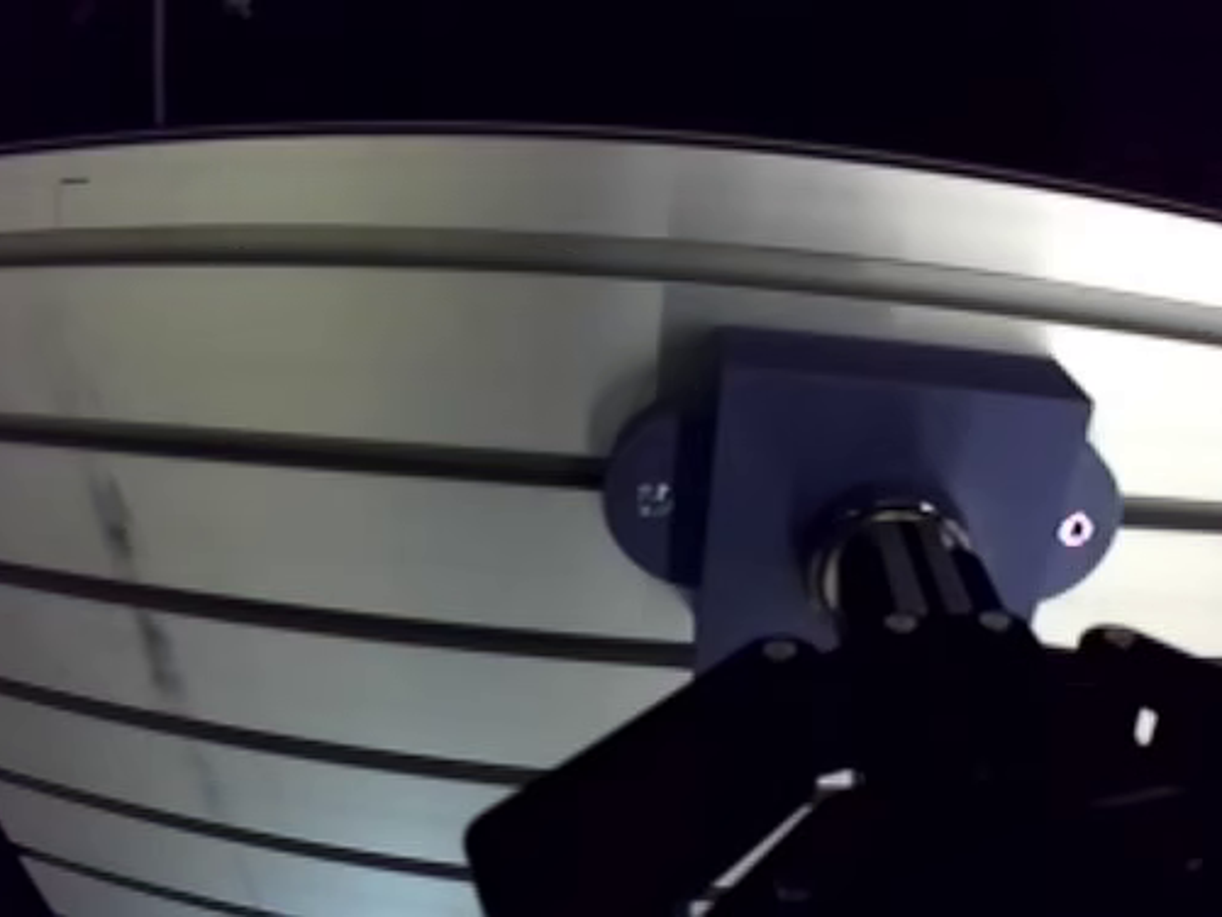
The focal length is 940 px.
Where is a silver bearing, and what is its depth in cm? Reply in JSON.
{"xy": [889, 518], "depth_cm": 17.5}
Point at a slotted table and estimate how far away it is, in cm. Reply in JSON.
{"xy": [320, 367], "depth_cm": 19.6}
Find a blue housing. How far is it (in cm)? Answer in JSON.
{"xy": [784, 440], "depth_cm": 18.0}
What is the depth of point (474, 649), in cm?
23.3
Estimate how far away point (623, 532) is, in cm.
20.5
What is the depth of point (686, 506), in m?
0.200
